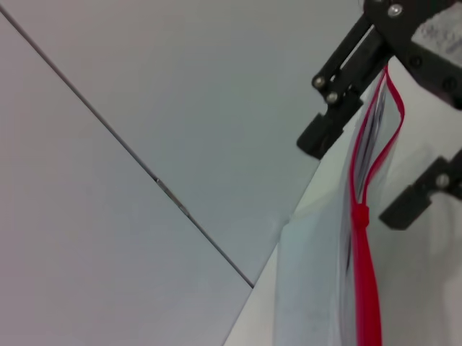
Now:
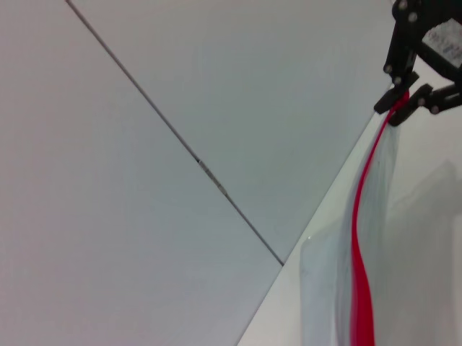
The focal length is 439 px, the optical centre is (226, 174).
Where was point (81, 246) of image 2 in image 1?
[18, 286]
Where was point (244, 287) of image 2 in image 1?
[211, 315]
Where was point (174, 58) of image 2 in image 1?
[124, 67]
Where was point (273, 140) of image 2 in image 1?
[239, 153]
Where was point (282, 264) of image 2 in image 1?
[252, 286]
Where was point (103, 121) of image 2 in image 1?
[42, 140]
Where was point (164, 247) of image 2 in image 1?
[119, 279]
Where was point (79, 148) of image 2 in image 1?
[13, 173]
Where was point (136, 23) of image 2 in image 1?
[79, 28]
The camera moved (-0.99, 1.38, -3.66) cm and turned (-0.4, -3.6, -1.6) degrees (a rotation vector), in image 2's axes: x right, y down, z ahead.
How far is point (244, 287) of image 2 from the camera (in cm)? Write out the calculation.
Same point in image 1: (211, 315)
Lens distortion: small
With the camera's turn undone = (211, 315) rotated by (0.4, 3.6, 1.6) degrees = (235, 311)
Shift in y = 311 - 287 = 24 px
Pixels from centre = 311 - 174 = 137 px
Depth = (focal length * move down - pixels from centre * move ahead) / shift = (439 * 1.38 - 137 * (-3.66)) / 24 = (605.82 - (-501.42)) / 24 = 1107.24 / 24 = 46.1 cm
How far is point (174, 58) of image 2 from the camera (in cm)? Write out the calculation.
Same point in image 1: (124, 67)
Lens distortion: small
With the camera's turn undone = (124, 67) rotated by (0.4, 3.6, 1.6) degrees = (156, 63)
Shift in x = 156 - 174 = -18 px
Pixels from centre = 156 - 226 = -70 px
Depth = (focal length * move right - pixels from centre * move ahead) / shift = (439 * (-0.99) - (-70) * (-3.66)) / (-18) = (-434.61 - 256.2) / (-18) = -690.81 / (-18) = 38.4 cm
